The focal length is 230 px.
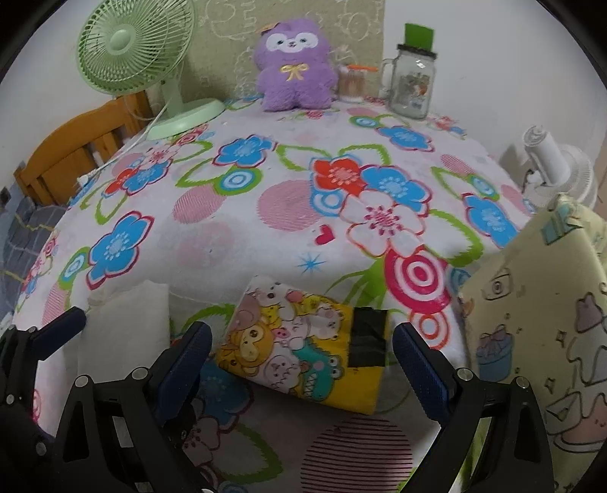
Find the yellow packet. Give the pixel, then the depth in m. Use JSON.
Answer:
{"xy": [304, 353], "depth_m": 0.096}

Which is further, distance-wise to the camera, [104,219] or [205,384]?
[104,219]

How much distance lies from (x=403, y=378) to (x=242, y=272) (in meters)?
0.12

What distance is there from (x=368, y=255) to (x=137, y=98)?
61.8cm

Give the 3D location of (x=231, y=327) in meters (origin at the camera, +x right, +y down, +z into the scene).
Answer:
(-0.033, 0.032, 0.103)

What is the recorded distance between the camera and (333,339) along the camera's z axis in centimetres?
10.0

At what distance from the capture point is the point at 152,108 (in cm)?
41.9

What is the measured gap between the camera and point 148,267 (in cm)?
15.7

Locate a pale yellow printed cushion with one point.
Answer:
[531,322]

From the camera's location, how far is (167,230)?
180 millimetres

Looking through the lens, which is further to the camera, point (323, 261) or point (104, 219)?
point (104, 219)

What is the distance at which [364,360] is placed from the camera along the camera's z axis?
0.308 ft

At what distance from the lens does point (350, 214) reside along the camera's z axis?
0.18 meters

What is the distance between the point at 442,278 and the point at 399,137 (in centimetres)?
23.1

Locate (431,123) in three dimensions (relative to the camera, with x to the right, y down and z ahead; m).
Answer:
(0.241, -0.254, 0.330)

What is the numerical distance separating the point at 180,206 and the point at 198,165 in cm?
7.4

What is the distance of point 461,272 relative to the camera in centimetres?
14.4

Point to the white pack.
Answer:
(125,326)

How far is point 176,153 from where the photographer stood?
0.27 meters
